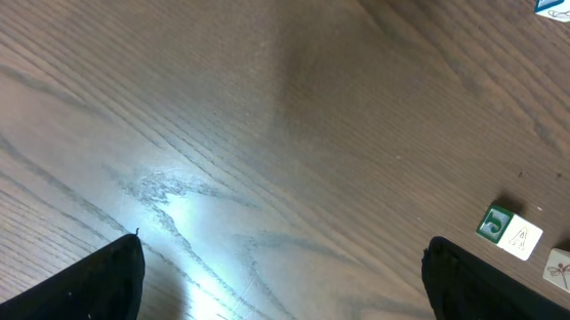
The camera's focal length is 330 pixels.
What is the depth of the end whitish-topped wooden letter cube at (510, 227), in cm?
26.8
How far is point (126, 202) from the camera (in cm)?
27.2
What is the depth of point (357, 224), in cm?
28.9
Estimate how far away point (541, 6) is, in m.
0.281
